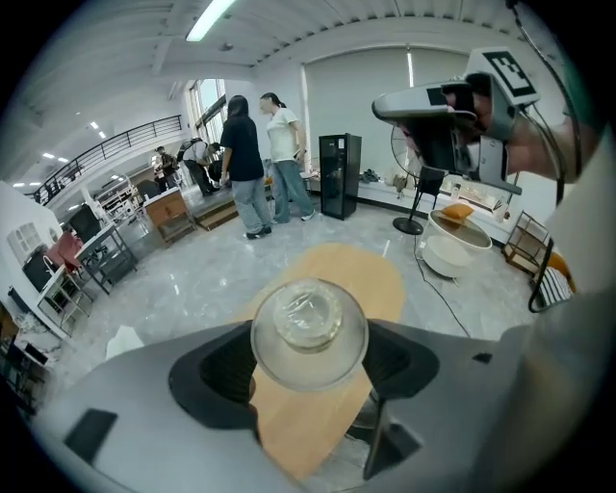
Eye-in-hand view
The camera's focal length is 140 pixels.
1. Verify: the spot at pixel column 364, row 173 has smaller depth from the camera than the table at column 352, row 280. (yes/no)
No.
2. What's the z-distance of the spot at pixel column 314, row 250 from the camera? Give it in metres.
0.79 m.
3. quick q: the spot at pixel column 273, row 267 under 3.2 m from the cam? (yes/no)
Yes.
